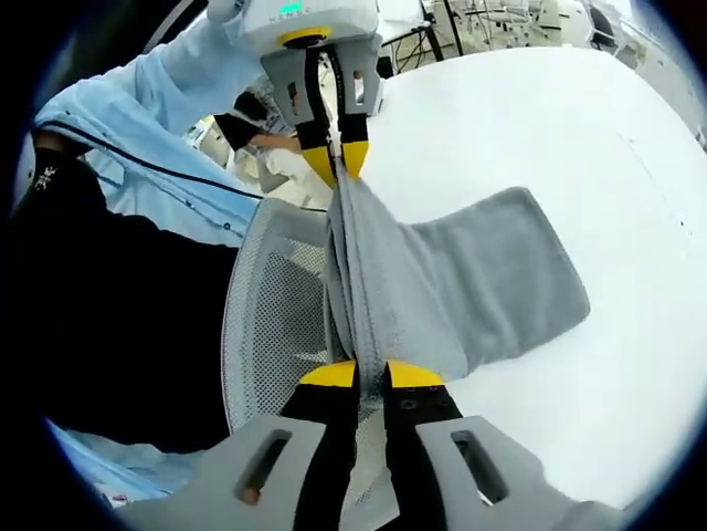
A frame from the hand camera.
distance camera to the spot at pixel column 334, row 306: 129 mm
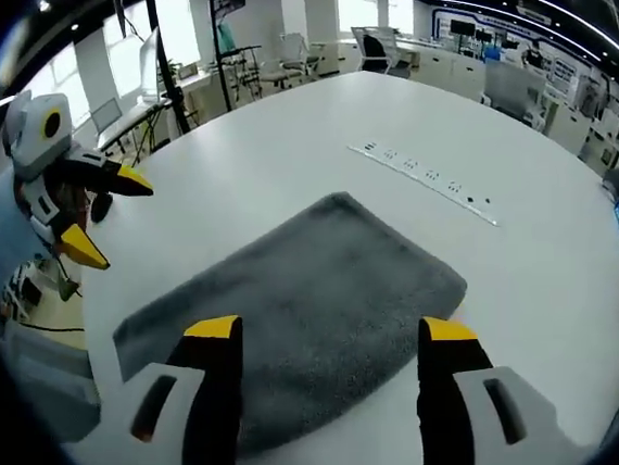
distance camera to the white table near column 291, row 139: 428 mm
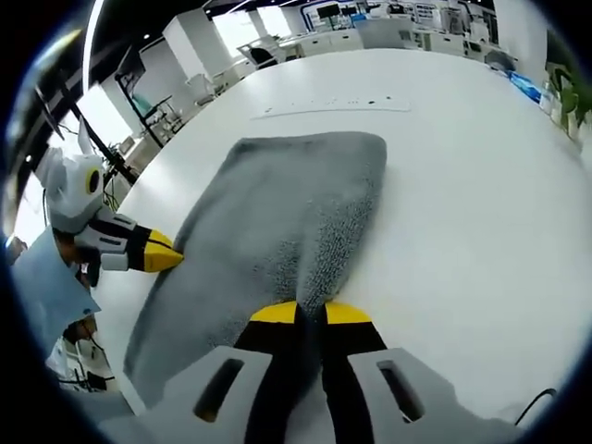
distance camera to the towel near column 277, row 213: 153 mm
